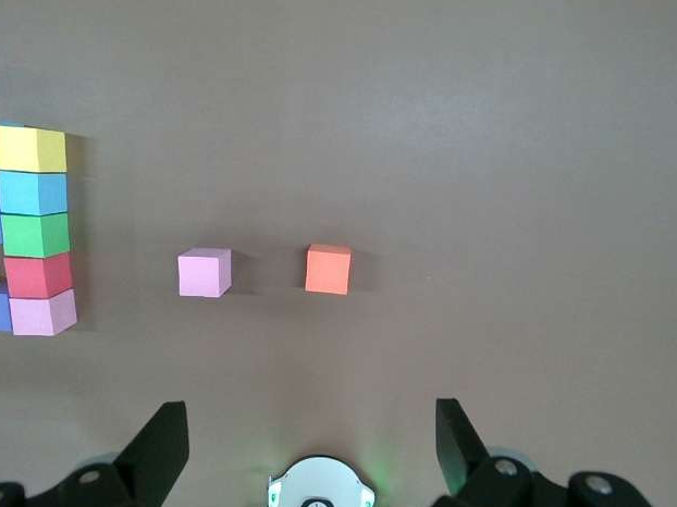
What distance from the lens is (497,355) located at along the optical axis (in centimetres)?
68.7

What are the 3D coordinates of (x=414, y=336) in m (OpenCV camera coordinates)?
(0.123, 0.136, 0.687)

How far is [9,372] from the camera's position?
73.1cm

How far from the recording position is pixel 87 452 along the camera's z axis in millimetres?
759

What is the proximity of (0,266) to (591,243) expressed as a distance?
94.7 cm

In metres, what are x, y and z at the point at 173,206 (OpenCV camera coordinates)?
(-0.258, -0.074, 0.658)

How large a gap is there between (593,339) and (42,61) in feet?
3.129

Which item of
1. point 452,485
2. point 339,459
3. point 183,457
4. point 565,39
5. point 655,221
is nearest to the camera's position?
point 452,485

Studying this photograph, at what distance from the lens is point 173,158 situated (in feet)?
2.110

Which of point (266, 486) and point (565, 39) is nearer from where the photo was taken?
point (565, 39)

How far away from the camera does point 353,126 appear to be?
62.3 cm

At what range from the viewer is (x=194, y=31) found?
604mm

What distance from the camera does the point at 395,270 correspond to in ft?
2.181

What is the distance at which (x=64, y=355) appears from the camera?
0.720m

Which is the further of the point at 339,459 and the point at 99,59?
the point at 339,459

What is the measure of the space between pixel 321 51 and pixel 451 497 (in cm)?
61.9

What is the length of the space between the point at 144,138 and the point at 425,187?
0.433 meters

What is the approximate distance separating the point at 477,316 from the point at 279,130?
1.393ft

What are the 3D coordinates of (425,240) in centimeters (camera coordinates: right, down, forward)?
(13.4, -1.9, 65.3)

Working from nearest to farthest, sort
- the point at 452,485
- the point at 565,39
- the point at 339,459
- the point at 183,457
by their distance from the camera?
the point at 452,485 < the point at 183,457 < the point at 565,39 < the point at 339,459

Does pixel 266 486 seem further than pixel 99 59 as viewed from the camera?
Yes

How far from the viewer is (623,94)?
596 mm

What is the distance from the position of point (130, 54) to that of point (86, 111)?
0.109 metres
